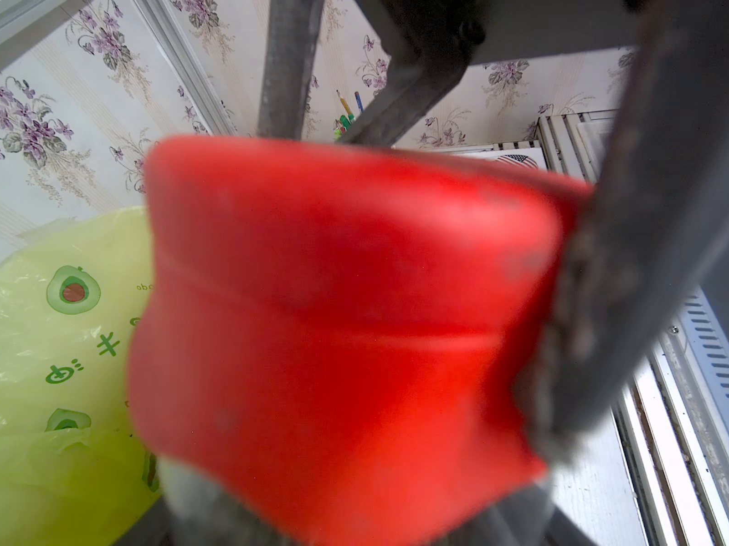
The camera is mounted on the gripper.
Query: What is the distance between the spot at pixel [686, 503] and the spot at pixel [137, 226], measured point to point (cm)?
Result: 57.4 centimetres
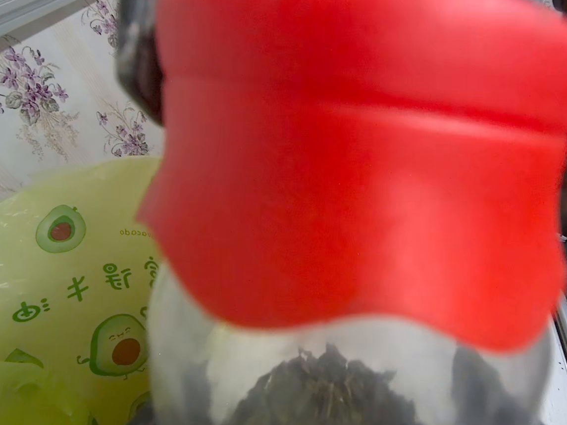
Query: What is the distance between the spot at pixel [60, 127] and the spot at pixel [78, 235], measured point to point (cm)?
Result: 34.4 centimetres
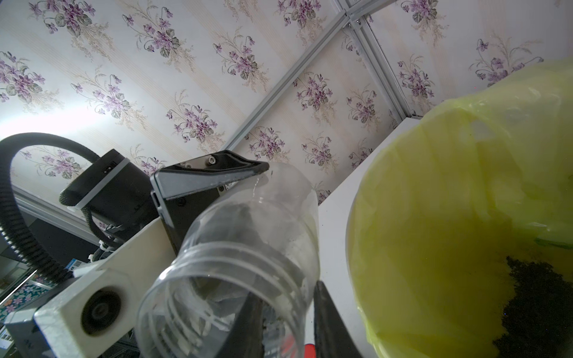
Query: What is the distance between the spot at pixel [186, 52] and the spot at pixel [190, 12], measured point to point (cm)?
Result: 8.8 centimetres
